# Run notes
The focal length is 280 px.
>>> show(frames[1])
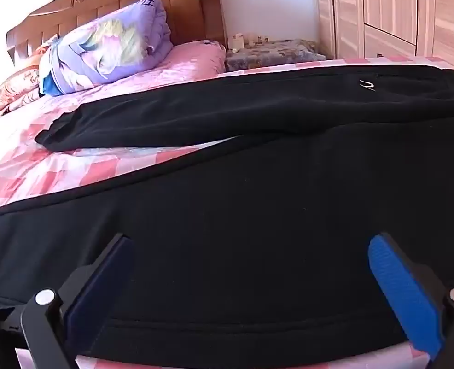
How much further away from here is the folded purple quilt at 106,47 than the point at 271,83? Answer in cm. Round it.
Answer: 64
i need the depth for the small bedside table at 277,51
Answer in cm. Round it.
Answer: 146
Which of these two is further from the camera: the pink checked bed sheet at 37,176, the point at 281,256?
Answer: pink checked bed sheet at 37,176
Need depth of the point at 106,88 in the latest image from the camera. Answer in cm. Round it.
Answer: 116
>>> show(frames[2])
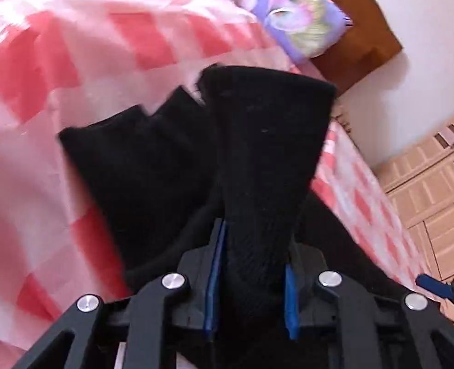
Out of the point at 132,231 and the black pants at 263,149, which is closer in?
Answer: black pants at 263,149
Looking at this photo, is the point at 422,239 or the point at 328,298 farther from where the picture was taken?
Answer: point at 422,239
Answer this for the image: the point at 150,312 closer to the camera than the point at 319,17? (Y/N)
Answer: Y.
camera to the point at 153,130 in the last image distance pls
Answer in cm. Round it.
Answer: 14
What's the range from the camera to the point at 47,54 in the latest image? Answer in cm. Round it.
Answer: 13
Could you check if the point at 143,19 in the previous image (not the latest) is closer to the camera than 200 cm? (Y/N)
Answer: Y.
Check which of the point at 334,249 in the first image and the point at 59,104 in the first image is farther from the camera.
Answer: point at 59,104 in the first image
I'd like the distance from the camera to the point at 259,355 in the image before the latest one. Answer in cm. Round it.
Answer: 17
